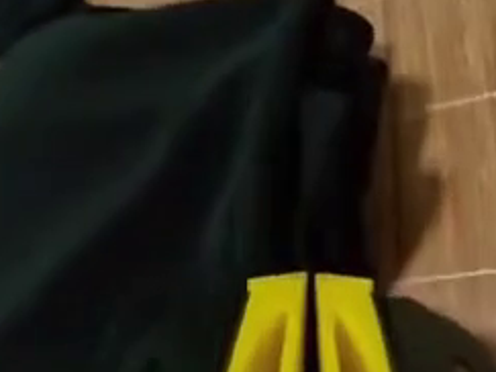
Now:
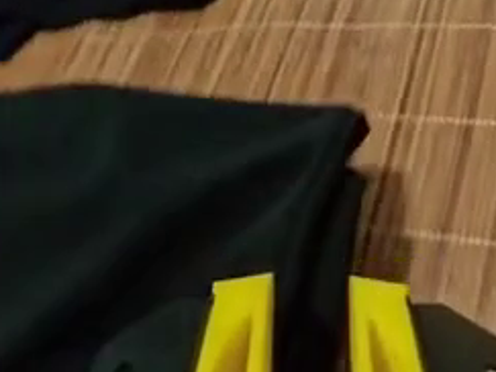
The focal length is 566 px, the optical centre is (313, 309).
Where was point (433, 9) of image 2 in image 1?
out of view
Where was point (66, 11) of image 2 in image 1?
out of view
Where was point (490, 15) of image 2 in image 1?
out of view
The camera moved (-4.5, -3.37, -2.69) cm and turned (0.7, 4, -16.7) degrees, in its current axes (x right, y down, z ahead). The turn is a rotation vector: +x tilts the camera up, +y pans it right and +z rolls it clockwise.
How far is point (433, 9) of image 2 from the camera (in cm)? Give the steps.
In image 1: out of view, so can't triangulate
Depth ≈ 29.8 cm
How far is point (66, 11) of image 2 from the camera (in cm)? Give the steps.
In image 1: out of view, so can't triangulate
Depth ≈ 41.1 cm
